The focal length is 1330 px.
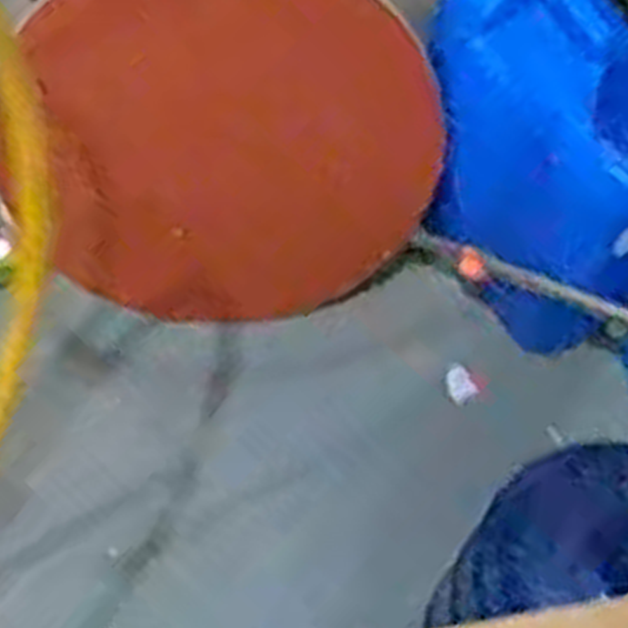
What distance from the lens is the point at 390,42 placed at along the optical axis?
1432 mm

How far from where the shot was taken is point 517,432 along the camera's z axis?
5.030ft

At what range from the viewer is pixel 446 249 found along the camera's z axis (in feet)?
5.02

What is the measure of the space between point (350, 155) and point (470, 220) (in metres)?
0.15

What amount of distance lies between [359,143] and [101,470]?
0.47 m

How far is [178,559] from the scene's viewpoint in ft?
4.91

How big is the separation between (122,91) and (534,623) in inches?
29.36

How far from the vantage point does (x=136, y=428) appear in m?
1.53

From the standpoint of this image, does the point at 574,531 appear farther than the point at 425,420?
No

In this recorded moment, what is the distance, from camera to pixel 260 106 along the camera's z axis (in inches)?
58.05

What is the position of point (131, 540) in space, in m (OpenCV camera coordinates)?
(-0.203, 0.252, 1.477)

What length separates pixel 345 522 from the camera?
1531 millimetres

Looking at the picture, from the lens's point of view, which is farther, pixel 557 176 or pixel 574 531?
pixel 557 176

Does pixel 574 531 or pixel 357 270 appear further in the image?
pixel 357 270

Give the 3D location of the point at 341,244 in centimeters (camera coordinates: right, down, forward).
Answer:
(3.1, -8.1, 155.2)

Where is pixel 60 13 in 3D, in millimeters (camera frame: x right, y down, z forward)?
(-263, -313, 1356)

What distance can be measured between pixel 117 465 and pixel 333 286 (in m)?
0.33

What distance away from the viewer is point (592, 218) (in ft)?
4.74

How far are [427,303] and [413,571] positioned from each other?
30.2cm

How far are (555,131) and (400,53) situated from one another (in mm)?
182

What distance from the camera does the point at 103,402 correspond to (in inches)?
60.39
